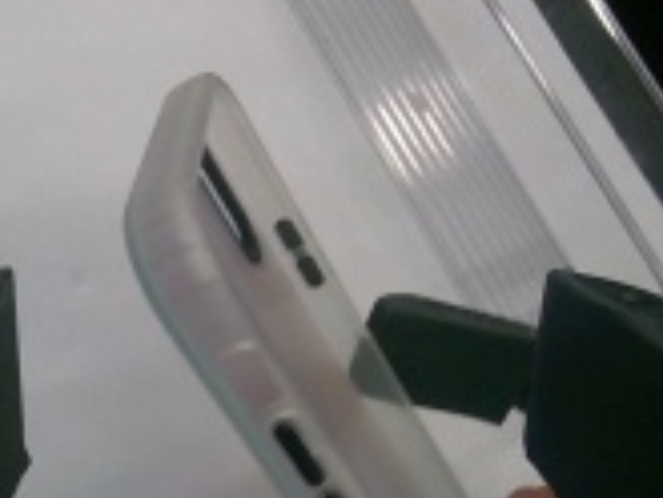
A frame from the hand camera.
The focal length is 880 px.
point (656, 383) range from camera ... 87 millimeters.
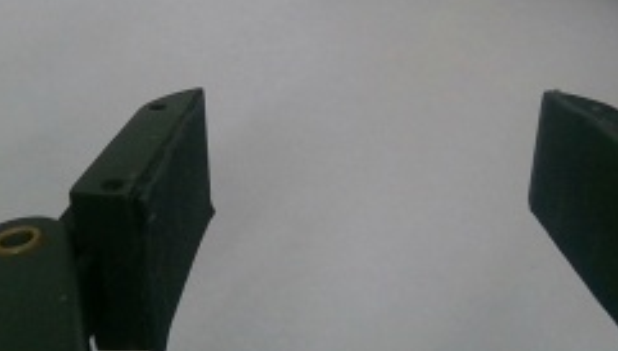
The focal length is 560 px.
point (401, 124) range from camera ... 221 millimeters.
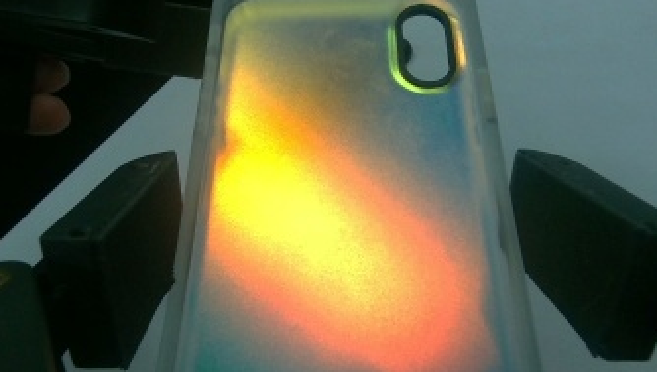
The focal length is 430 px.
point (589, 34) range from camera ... 235 millimeters.
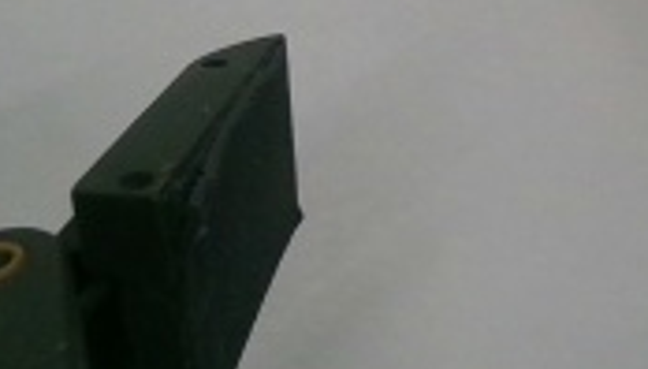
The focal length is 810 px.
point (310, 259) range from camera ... 167 millimeters.
